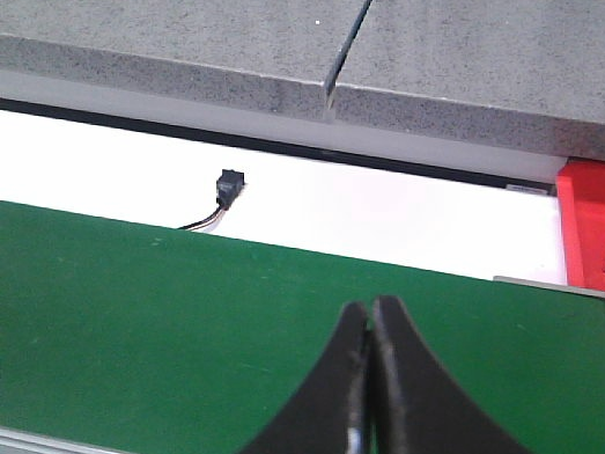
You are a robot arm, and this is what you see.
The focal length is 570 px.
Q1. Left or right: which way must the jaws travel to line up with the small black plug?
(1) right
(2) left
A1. 2

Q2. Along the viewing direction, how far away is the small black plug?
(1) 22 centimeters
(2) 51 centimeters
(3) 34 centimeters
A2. 2

